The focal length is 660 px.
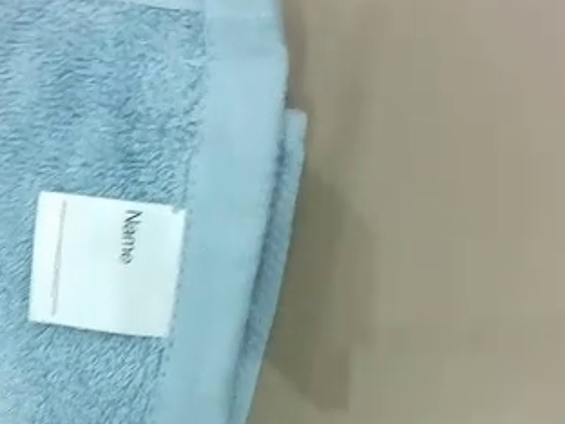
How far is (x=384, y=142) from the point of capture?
0.149 metres

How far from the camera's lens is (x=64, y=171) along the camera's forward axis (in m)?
0.147

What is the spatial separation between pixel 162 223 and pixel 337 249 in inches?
1.63

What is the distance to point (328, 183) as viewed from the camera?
150 mm

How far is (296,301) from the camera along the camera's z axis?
0.511 feet

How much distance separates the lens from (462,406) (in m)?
0.164

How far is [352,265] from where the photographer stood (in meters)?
0.154

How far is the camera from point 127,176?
5.81 inches

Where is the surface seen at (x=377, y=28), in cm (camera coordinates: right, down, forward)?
(2.2, -4.1, 14.4)

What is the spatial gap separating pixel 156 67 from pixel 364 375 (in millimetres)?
90

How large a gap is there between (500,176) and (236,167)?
63 millimetres

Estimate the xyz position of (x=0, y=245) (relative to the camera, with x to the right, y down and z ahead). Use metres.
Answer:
(-0.069, 0.008, 0.150)

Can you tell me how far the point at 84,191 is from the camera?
0.486 feet

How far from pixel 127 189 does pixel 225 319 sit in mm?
39

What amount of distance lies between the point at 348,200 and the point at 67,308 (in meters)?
0.072

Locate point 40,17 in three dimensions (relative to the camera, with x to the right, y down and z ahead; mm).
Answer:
(-55, -46, 139)

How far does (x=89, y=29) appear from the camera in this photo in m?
0.141

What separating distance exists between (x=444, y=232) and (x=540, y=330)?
39 millimetres
